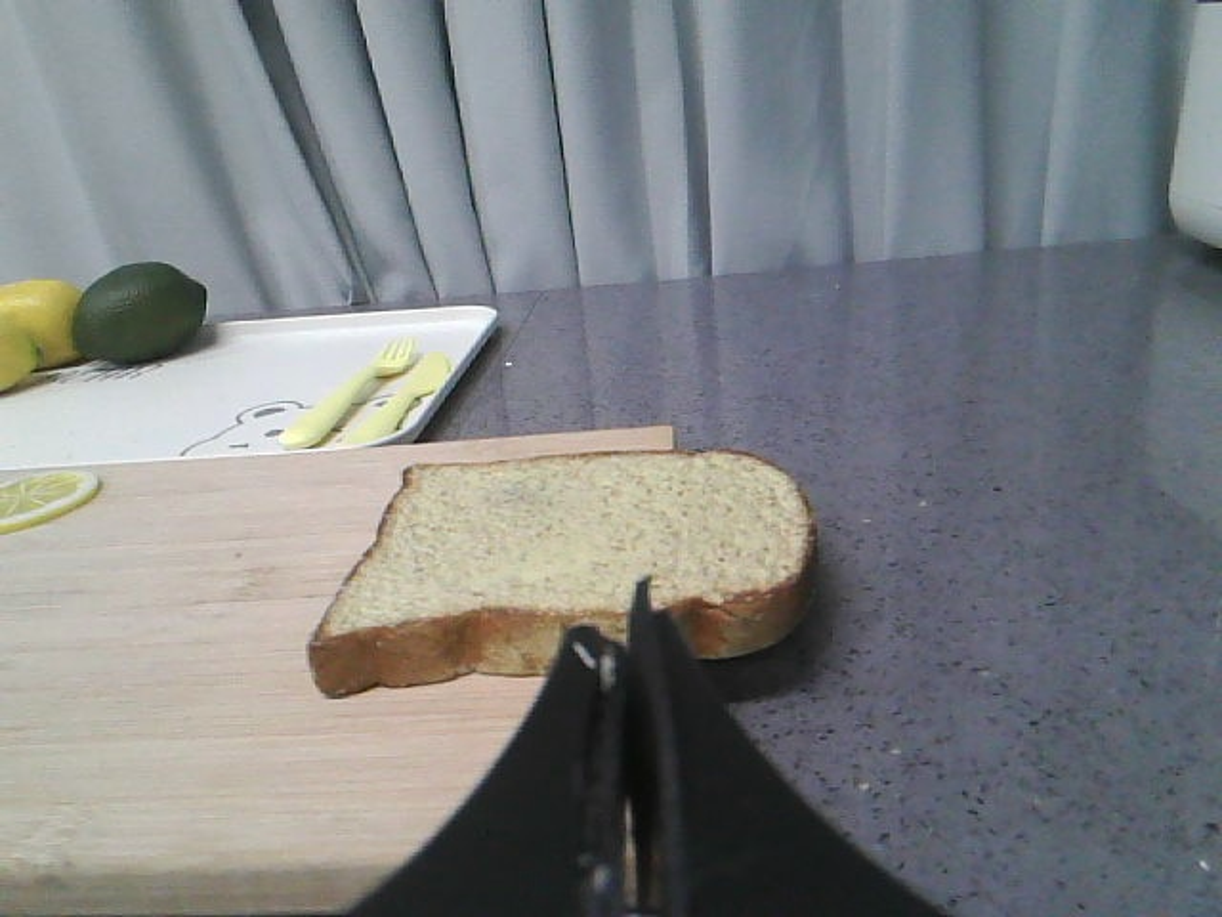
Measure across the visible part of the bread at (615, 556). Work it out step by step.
Physical span ≈ 14.0 cm
Opposite edges: (343, 584), (814, 537)
Apparent span = √((814 - 343)² + (584 - 537)²) = 473 px
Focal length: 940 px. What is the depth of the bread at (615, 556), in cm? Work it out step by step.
Depth = focal length · physical span / apparent span = 940 · 14.0 / 473 = 27.8 cm
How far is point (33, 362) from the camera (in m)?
0.638
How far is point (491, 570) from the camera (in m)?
0.277
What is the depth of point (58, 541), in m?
0.369
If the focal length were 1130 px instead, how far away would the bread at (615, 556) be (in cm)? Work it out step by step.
Depth = focal length · physical span / apparent span = 1130 · 14.0 / 473 = 33.4 cm
